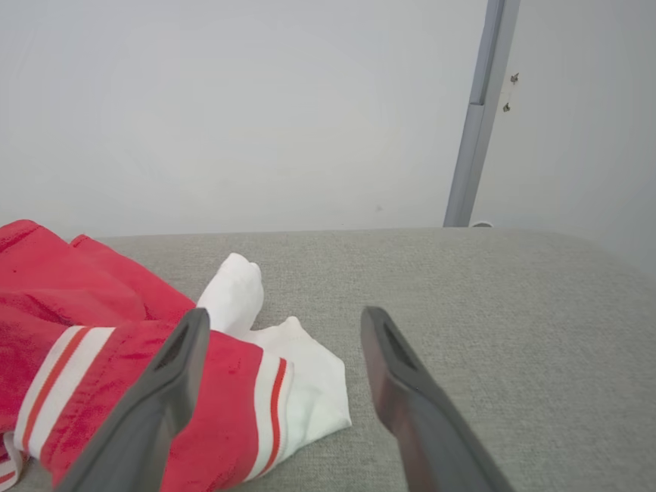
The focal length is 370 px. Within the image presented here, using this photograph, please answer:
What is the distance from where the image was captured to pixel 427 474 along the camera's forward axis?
0.067 meters

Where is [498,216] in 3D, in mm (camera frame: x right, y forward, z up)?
(278, 664, 48)

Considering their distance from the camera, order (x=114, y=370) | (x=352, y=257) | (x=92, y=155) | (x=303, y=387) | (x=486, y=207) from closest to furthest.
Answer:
1. (x=114, y=370)
2. (x=303, y=387)
3. (x=352, y=257)
4. (x=92, y=155)
5. (x=486, y=207)

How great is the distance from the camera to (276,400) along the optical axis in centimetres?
16.8

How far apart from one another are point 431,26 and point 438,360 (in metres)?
0.398

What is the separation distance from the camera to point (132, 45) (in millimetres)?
417

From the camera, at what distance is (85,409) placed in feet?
0.409

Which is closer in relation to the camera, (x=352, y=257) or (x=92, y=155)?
(x=352, y=257)

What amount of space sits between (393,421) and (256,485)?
12.4cm

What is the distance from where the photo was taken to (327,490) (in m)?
0.172

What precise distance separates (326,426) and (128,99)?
45.4 cm

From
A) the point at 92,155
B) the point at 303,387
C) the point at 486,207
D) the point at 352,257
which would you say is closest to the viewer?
the point at 303,387

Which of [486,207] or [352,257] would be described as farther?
[486,207]

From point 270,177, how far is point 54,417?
0.431 metres

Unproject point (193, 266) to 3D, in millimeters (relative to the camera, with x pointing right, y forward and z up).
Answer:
(-120, 322, -19)

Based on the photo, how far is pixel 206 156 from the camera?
496mm

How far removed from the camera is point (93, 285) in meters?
0.245

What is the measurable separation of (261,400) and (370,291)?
15.2 cm

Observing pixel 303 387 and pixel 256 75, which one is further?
pixel 256 75

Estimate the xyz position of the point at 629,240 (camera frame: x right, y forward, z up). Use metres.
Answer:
(0.525, 0.722, 0.009)

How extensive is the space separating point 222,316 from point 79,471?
0.136 meters

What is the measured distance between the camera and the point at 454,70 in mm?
488

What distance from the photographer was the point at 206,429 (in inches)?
5.54
